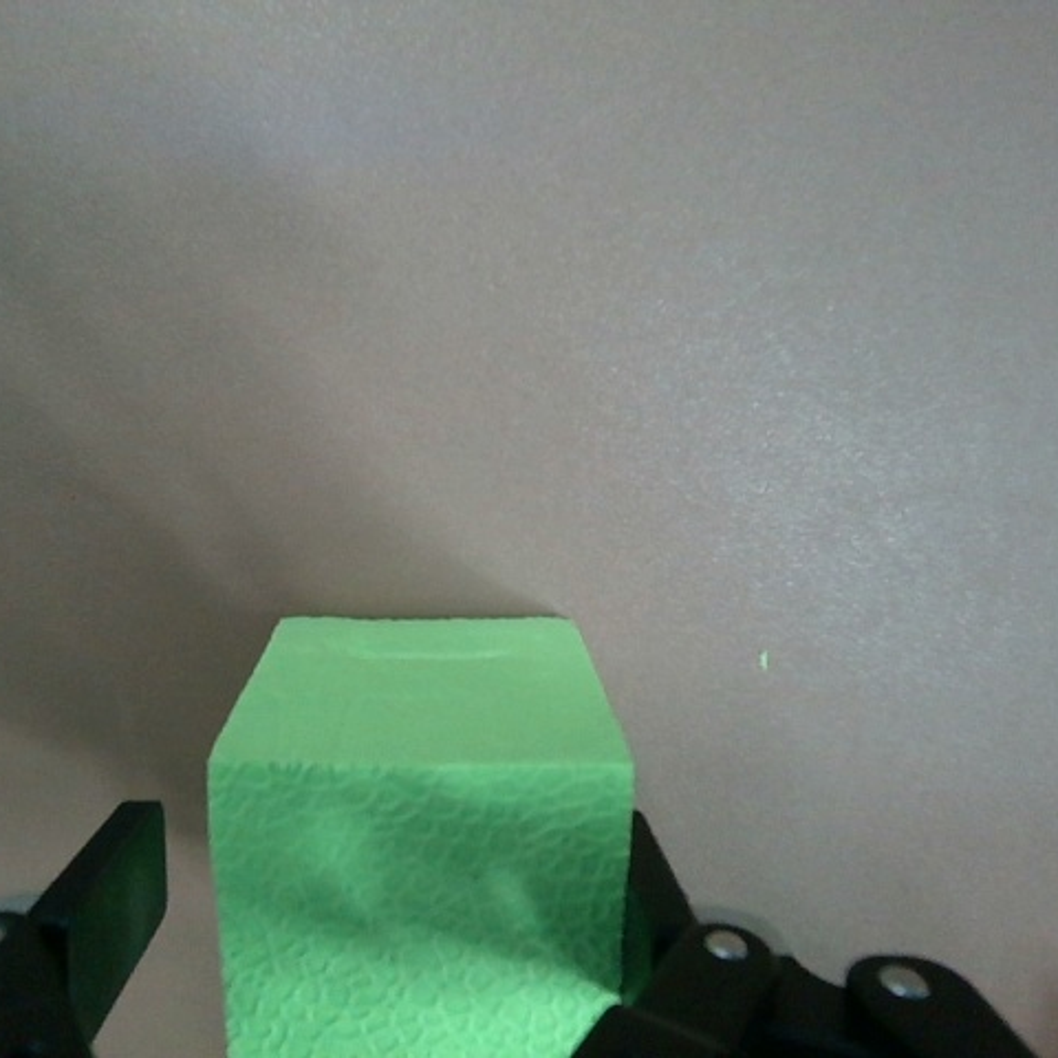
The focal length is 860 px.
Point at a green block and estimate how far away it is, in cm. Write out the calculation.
Location: (422, 781)
Endpoints: (210, 837), (629, 837)
Span in the image = 629 - 210 = 419 px
Actual span ≈ 5.8 cm
Distance = focal length · actual span / span in the image = 860 · 5.8 / 419 = 11.9 cm
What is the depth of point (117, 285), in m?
0.16
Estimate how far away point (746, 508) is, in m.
0.17
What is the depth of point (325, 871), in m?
0.12
